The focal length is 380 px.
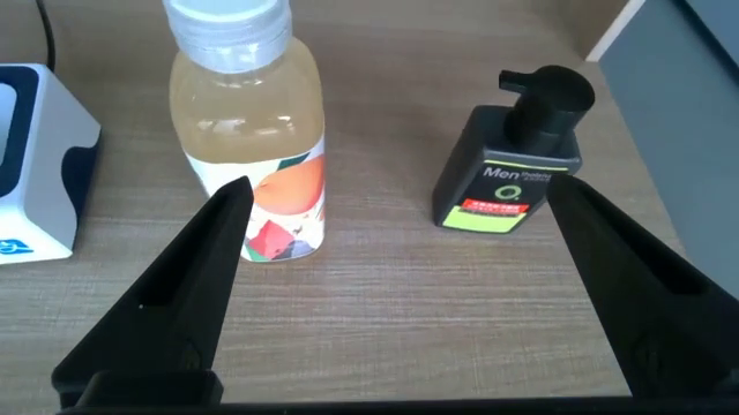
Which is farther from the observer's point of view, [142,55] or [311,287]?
[142,55]

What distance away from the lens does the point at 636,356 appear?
82 millimetres

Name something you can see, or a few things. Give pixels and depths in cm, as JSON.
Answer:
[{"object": "pale juice bottle", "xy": [249, 150], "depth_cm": 16.2}, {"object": "black pump bottle", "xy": [501, 156], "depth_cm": 20.7}]

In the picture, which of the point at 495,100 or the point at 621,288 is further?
the point at 495,100

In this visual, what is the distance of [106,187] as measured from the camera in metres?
0.273

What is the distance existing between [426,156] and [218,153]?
205 mm

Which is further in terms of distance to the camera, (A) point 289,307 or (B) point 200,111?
(A) point 289,307

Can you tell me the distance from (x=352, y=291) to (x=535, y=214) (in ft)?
0.547

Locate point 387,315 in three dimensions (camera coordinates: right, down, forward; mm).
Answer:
(13, 76, 260)

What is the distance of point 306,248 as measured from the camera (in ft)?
0.846

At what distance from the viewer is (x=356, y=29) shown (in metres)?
0.386

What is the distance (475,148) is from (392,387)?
0.160 metres

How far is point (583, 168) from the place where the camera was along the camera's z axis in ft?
1.114

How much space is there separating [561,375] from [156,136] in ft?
1.155

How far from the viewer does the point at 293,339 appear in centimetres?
24.5

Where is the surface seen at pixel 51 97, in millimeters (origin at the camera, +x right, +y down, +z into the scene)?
(-205, -71, 240)

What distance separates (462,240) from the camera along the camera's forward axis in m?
0.294

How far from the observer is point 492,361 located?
256 mm
